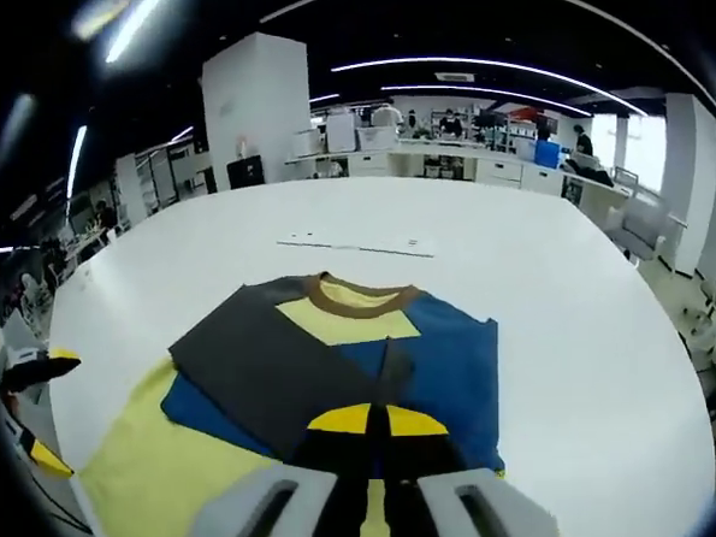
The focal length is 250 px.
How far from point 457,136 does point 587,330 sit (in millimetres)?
5942

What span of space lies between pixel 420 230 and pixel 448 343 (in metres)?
0.29

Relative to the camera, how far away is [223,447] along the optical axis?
0.15 m

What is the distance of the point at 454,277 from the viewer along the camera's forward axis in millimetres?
322

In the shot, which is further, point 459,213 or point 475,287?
point 459,213

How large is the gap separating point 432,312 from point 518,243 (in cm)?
26.4

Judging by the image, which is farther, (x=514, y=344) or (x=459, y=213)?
(x=459, y=213)

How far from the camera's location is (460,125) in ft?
15.66

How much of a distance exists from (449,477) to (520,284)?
0.31m

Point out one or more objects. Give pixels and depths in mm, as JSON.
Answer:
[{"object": "garment", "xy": [336, 364], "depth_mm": 216}]

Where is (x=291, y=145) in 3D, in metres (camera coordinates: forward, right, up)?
(2.420, -0.712, 1.318)

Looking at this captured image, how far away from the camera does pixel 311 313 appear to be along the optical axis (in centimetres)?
28.3

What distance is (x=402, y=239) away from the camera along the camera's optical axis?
0.44 meters

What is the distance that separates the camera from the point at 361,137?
2.16 meters

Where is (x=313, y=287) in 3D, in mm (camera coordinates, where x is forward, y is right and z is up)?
(325, -58, -24)

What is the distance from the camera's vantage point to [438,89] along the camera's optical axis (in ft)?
16.79

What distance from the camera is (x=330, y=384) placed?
0.644 ft

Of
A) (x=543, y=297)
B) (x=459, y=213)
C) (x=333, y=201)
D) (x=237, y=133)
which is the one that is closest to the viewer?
(x=543, y=297)
